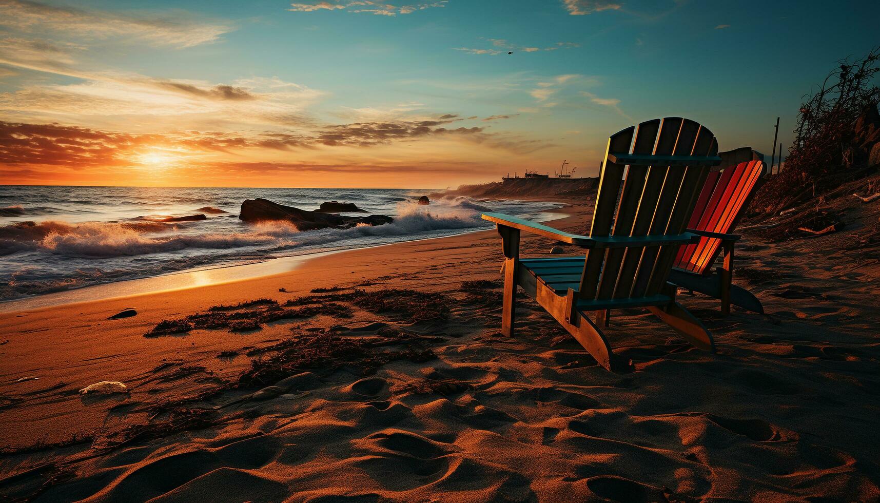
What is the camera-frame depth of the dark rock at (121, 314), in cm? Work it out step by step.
Edge pixels: (107, 318), (137, 313)
Actual size parallel to the image plane ≈ 32.5 cm
Size in the image = √((137 − 107)² + (318 − 313)²) = 30 px
Focal length ≈ 400 px
Depth = focal length × actual size ÷ size in the image = 400 × 32.5 ÷ 30 = 433.3 cm
